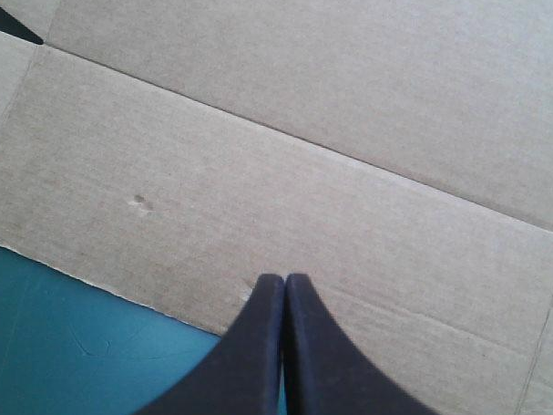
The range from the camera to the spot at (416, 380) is 21.1 cm.
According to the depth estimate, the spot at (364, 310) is 21.4 cm from the camera.
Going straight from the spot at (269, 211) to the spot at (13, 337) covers 13.0 cm.
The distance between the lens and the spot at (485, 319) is 21.4 cm.
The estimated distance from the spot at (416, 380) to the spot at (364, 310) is 3.8 cm.
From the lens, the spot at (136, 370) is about 20.9 cm away.
